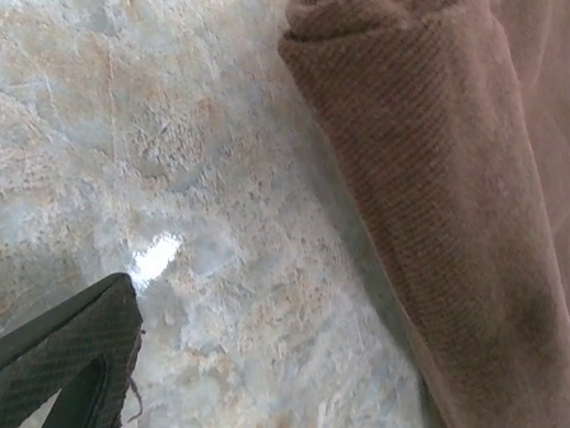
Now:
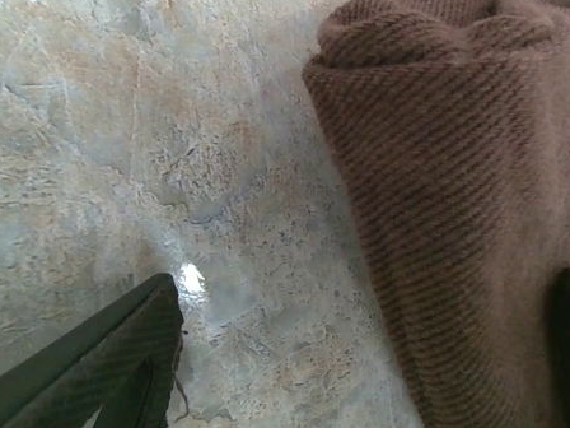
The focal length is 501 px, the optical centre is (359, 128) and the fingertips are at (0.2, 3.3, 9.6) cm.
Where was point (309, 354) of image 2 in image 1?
[285, 293]
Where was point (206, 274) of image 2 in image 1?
[189, 234]
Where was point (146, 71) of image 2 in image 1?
[117, 63]
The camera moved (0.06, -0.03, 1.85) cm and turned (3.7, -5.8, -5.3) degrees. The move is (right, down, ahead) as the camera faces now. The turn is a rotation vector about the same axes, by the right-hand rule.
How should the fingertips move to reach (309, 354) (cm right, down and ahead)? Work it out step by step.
Match in image 1: (285, 293)
Lens distortion: small
With the camera's turn undone = (285, 293) rotated by (-3.7, 5.8, 5.3) degrees = (319, 322)
Shift in y = 322 - 354 = -32 px
Pixels from centre = 322 - 128 = 194 px
Depth = (focal length × move down - pixels from centre × move ahead) / shift = (501 × (-0.03) - 194 × 1.85) / (-32) = (-15.03 - 358.9) / (-32) = -373.93 / (-32) = 11.7 cm
Right of the camera = (x - centre x) × depth / focal length = (309 - 359) × 11.7 / 501 = -1.2 cm
Down from the camera = (y - centre y) × depth / focal length = (354 - 128) × 11.7 / 501 = 5.3 cm
From the fingertips = (right, down, depth) - fingertips = (-1.2, 5.3, 11.7) - (0.2, 3.3, 9.6) = (-1.4, 2.0, 2.1) cm
If I closed now, would that point be between the fingertips? no
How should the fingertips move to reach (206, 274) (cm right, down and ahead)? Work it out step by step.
Match in image 1: (189, 234)
Lens distortion: small
With the camera's turn undone = (189, 234) rotated by (-3.7, 5.8, 5.3) degrees = (231, 251)
Shift in x = 231 - 206 = 25 px
Pixels from centre = 231 - 359 = -128 px
Depth = (focal length × move right - pixels from centre × move ahead) / shift = (501 × 0.06 - (-128) × 1.85) / 25 = (30.06 - (-236.8)) / 25 = 266.86 / 25 = 10.7 cm
Right of the camera = (x - centre x) × depth / focal length = (206 - 359) × 10.7 / 501 = -3.3 cm
Down from the camera = (y - centre y) × depth / focal length = (274 - 128) × 10.7 / 501 = 3.1 cm
From the fingertips = (right, down, depth) - fingertips = (-3.3, 3.1, 10.7) - (0.2, 3.3, 9.6) = (-3.5, -0.2, 1.1) cm
If I closed now, would that point be between the fingertips? maybe
